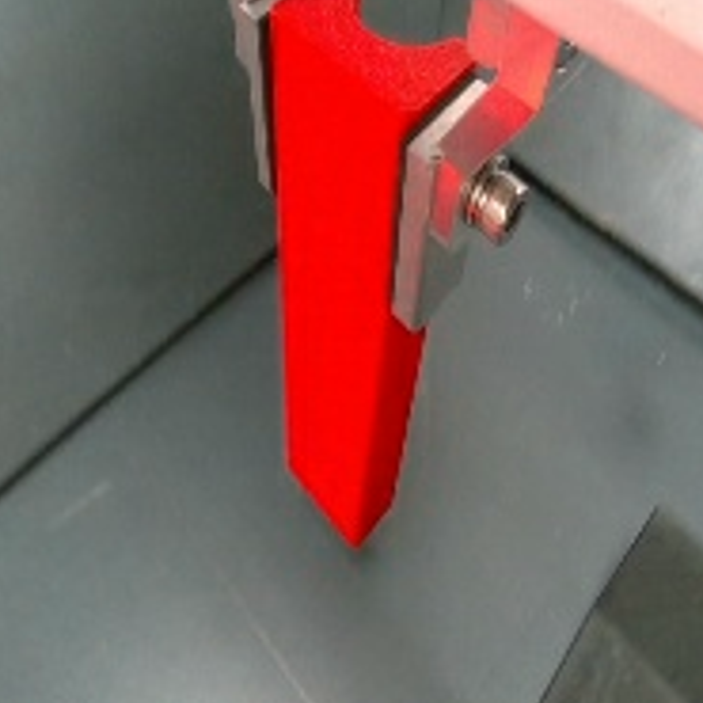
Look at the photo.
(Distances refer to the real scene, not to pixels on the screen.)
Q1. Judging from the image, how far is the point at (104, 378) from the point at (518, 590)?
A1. 20.3 centimetres.

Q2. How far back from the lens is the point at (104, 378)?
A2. 28.2 centimetres.

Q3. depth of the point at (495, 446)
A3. 28.6 centimetres.

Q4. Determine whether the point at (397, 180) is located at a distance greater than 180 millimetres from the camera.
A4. No.

